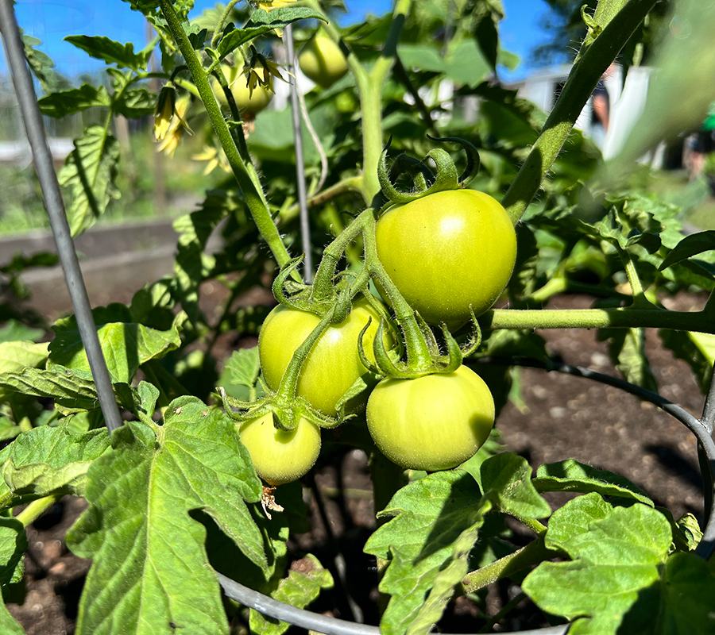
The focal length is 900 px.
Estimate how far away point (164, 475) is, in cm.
39.9
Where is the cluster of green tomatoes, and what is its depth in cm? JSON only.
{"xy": [439, 293], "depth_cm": 40.9}
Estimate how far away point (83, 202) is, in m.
0.609
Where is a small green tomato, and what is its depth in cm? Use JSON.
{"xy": [323, 355], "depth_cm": 41.8}
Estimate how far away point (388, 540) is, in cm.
39.4
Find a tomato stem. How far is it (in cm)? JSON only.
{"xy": [397, 303], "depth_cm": 40.9}
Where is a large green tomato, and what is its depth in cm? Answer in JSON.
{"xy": [447, 253], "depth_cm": 40.1}
